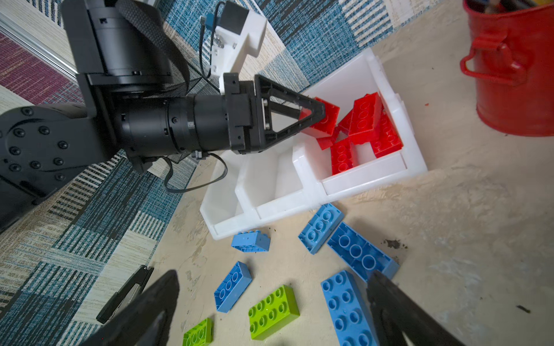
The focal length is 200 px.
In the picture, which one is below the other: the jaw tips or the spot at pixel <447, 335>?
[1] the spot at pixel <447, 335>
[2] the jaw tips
1
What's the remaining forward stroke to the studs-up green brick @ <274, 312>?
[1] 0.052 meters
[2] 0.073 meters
2
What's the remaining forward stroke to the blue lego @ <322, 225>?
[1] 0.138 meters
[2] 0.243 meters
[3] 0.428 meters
1
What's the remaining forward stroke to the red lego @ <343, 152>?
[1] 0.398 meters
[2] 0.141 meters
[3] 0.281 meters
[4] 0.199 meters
4
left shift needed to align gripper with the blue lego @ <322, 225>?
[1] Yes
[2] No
2
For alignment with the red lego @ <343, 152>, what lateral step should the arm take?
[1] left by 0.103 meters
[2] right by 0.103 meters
2
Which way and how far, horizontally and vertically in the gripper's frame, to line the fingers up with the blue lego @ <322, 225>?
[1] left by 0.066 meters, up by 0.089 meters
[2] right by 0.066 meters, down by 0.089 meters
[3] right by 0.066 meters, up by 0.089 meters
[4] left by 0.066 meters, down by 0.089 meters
2
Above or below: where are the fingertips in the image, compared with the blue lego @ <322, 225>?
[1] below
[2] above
1
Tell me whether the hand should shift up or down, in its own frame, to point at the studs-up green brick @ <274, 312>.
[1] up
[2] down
2
